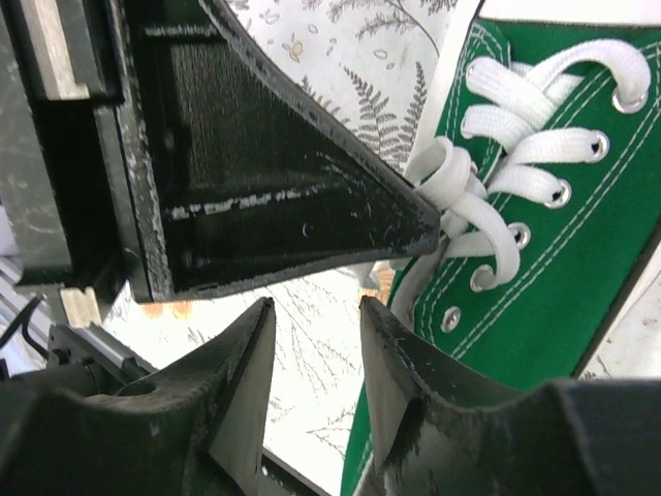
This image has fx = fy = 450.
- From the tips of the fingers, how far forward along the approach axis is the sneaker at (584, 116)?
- Roughly 3.7 centimeters.
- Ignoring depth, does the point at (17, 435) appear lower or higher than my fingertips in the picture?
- Lower.
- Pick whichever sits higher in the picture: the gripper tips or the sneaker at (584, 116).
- The sneaker at (584, 116).
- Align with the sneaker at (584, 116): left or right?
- Right.
